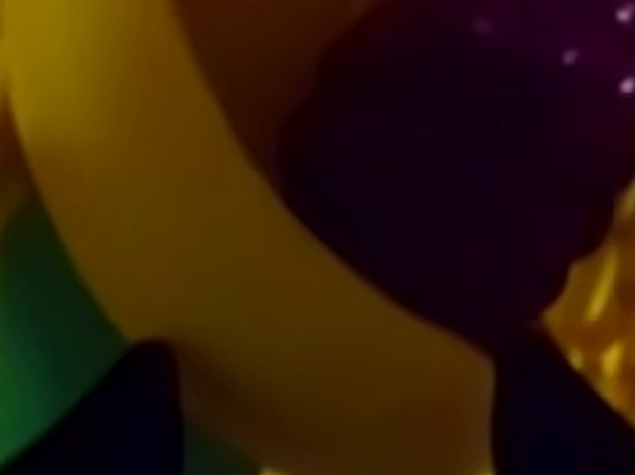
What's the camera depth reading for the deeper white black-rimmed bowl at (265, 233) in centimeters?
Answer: I don't see a deeper white black-rimmed bowl.
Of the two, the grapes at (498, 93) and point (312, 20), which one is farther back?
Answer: Farther: point (312, 20)
